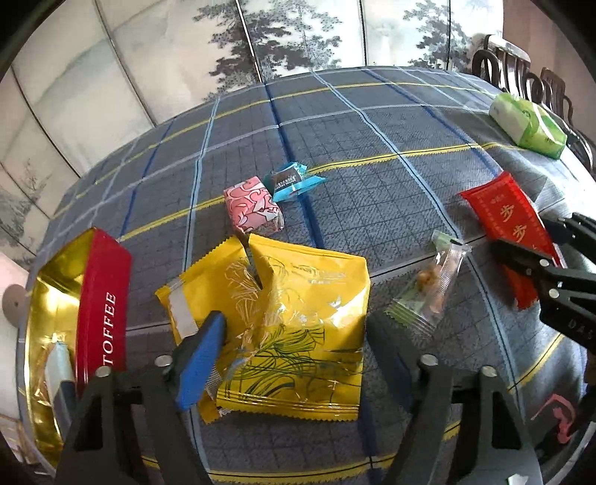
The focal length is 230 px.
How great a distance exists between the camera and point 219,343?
0.342 feet

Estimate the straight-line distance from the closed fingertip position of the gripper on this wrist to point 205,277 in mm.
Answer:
61

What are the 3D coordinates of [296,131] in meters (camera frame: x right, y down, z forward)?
(0.000, -0.141, 0.238)

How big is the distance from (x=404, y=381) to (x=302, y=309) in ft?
0.181

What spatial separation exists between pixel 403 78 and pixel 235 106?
0.330 meters

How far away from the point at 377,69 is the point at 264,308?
0.530 meters

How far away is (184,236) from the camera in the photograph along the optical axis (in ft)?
0.602

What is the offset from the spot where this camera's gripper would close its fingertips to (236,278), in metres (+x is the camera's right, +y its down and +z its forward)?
(-0.036, -0.020, 0.005)

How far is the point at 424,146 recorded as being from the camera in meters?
0.195

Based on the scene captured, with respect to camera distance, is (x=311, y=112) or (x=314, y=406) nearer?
(x=314, y=406)

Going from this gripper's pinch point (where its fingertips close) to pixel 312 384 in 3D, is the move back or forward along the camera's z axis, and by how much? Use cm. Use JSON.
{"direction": "back", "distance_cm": 3.4}

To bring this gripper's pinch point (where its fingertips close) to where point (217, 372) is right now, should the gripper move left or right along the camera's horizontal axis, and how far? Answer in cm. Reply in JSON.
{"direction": "left", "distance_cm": 4.1}

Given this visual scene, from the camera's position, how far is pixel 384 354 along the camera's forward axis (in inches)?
3.31

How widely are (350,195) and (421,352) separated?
131 mm

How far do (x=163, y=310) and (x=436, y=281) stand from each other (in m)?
0.187

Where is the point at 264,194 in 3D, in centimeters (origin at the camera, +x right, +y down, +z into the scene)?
(-2.3, -4.2, 15.7)

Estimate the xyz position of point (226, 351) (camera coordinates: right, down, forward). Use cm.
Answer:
(-3.7, 5.2, 11.0)

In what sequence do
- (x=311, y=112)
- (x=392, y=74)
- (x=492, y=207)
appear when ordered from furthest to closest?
(x=392, y=74)
(x=311, y=112)
(x=492, y=207)

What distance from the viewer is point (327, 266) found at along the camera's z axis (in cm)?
12.7

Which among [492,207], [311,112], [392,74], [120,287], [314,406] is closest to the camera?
[314,406]

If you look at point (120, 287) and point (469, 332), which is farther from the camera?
point (120, 287)

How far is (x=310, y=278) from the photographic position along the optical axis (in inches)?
4.60

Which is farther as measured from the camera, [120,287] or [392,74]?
[392,74]

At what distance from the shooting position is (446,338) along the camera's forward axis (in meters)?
0.108

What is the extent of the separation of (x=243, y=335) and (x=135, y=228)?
191mm

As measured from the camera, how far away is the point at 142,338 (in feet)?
0.459

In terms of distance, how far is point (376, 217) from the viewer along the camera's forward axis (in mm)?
158
